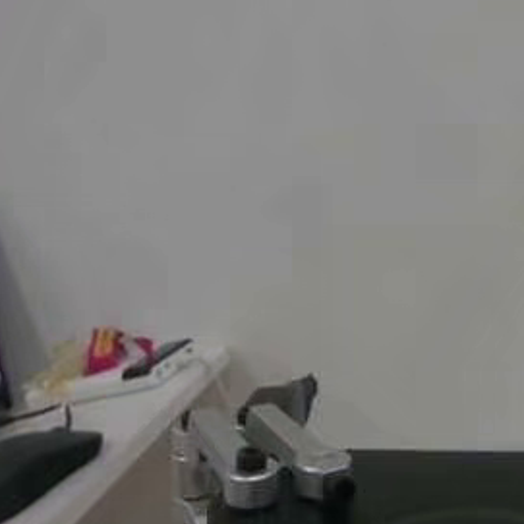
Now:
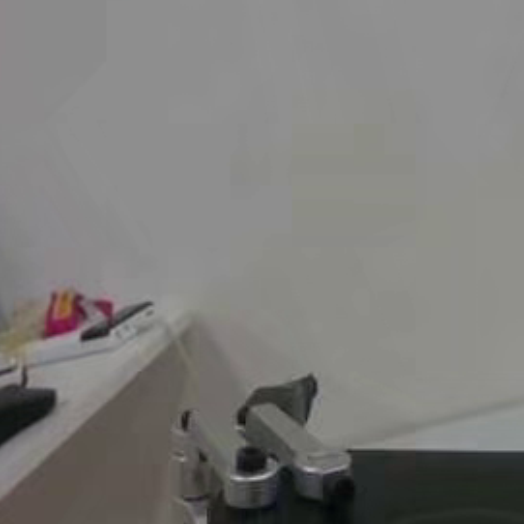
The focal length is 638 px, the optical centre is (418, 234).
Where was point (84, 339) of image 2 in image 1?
[125, 377]
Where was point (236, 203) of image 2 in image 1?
[276, 241]
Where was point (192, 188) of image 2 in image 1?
[232, 225]
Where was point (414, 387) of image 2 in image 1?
[454, 426]
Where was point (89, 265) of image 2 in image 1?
[130, 302]
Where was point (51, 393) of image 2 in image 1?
[97, 436]
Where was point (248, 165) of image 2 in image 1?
[288, 202]
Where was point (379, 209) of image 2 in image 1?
[419, 247]
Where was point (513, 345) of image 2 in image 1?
out of view
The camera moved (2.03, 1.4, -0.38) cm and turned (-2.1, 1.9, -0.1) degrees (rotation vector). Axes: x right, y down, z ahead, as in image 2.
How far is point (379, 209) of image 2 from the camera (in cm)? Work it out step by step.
Same point in image 1: (419, 247)
Lens distortion: small
Corrected for the turn = (419, 247) rotated by (2.1, -1.9, 0.1) degrees = (398, 224)
Disparity in x = 398 - 379 = 19 px
Pixels from centre = 398 - 418 = -20 px
Depth = (focal length × move right - pixels from centre × move ahead) / disparity = (638 × 2.03 - (-20) × (-0.38)) / 19 = (1295.14 - 7.6) / 19 = 1287.54 / 19 = 67.8 cm
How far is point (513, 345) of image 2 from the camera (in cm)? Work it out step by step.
Same point in image 1: out of view, so can't triangulate
Depth ≈ 68.9 cm
